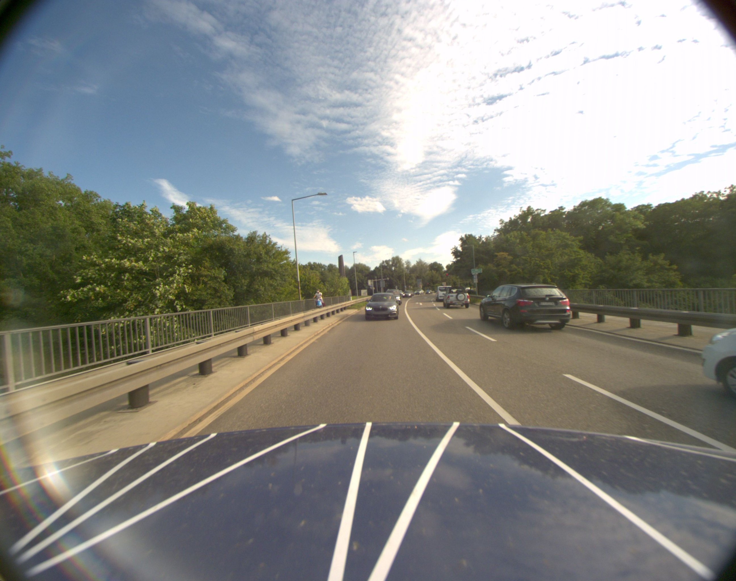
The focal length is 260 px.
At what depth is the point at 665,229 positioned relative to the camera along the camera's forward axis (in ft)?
151

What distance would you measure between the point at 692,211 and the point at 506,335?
205 feet

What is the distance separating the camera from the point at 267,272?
60.3 ft

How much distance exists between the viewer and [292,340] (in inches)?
336

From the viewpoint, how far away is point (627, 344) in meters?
7.02

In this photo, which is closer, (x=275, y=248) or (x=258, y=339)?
(x=258, y=339)

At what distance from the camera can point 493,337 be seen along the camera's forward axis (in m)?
8.63

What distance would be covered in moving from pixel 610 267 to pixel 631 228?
14.1 metres

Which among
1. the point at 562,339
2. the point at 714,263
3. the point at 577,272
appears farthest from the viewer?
the point at 714,263

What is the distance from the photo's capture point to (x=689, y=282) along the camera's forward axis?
1472 inches

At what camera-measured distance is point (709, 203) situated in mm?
41266

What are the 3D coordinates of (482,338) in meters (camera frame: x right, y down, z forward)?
(3.71, 1.48, 8.48)

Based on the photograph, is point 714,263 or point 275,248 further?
point 714,263

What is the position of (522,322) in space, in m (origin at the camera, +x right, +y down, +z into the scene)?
(5.04, 0.95, 8.48)

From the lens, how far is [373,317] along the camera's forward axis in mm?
13259

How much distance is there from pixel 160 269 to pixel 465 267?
43729 mm

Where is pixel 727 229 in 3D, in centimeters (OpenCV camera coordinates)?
(5239, -937, 3778)

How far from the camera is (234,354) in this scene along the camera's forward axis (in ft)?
16.8

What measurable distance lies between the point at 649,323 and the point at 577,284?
28018 millimetres

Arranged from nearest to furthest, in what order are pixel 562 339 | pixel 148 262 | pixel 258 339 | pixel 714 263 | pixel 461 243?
pixel 258 339 → pixel 562 339 → pixel 148 262 → pixel 714 263 → pixel 461 243

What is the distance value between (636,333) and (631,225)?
152 feet

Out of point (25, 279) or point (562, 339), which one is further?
point (25, 279)

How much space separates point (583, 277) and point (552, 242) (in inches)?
273
